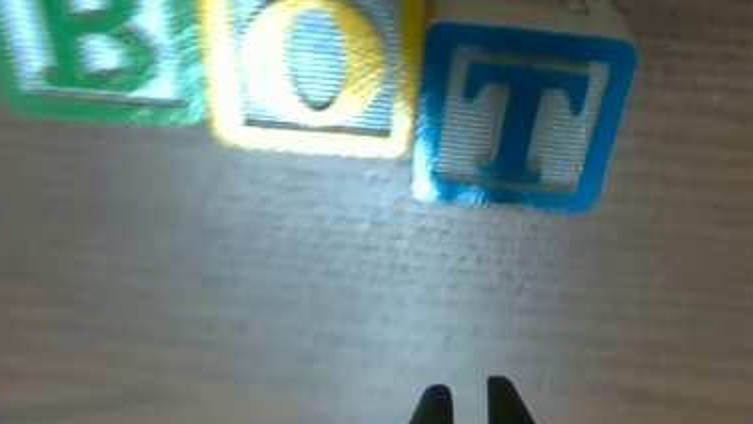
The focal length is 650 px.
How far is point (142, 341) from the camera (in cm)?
16.6
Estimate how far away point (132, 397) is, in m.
0.178
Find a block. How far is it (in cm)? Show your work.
Position in the image: (530, 47)
Opposite edges: (424, 78), (626, 98)
Apparent span = √((626 − 424)² + (98 − 78)²) = 203 px
True span ≈ 2.9 cm
Depth = focal length × true span / apparent span = 650 × 2.9 / 203 = 9.3 cm
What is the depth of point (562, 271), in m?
0.152
